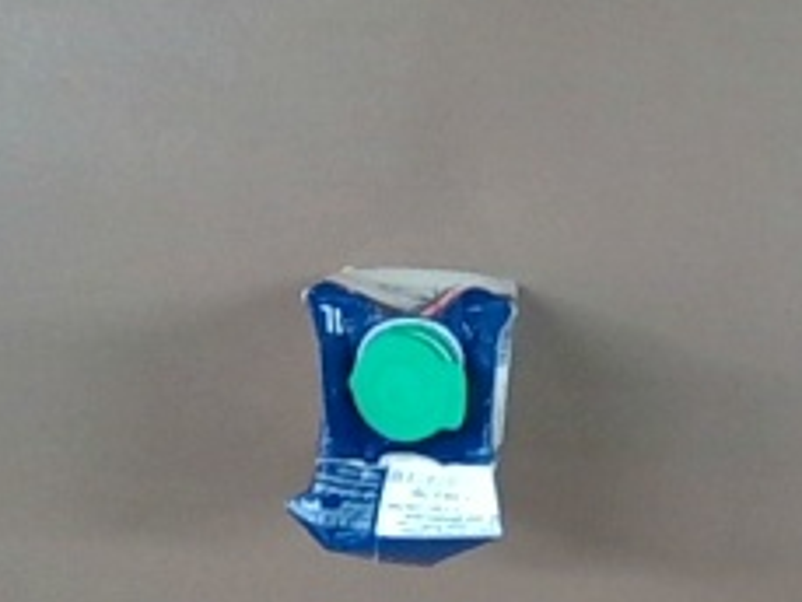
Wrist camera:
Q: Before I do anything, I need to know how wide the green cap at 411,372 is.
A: 3.3 centimeters
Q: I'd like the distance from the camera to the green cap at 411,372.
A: 37.8 centimeters
